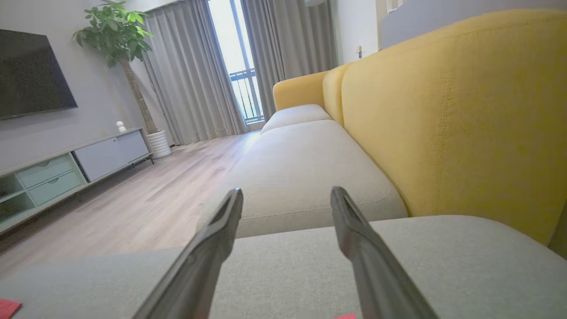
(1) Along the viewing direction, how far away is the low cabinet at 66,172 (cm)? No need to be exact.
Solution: 185 cm
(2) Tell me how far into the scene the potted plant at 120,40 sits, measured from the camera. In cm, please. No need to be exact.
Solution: 263 cm
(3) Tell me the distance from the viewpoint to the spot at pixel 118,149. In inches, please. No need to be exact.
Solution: 95 in
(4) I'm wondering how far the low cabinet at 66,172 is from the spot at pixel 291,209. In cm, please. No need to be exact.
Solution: 234 cm
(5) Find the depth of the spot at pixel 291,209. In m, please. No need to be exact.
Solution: 0.54 m
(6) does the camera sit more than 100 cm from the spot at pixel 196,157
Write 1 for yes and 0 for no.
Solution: 1
